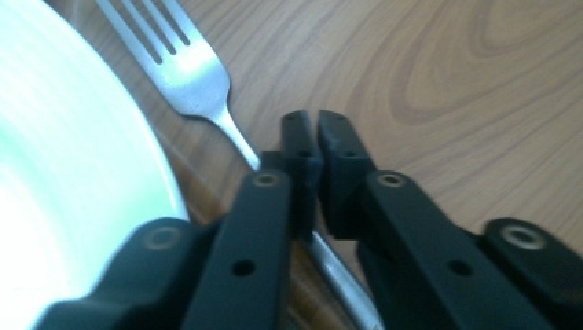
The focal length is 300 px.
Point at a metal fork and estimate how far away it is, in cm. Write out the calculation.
Position in the image: (186, 68)
Opposite edges: (162, 95), (216, 55)
Size in the image = √((216 − 162)² + (95 − 55)²) = 67 px
Actual size ≈ 2.4 cm
Depth = focal length × actual size / size in the image = 300 × 2.4 / 67 = 10.7 cm
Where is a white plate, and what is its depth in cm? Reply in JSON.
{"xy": [62, 171], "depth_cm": 7.6}
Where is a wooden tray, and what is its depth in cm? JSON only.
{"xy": [446, 83], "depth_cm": 12.0}
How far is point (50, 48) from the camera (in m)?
0.073
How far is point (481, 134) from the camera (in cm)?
12.2
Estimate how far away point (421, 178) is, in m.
0.117
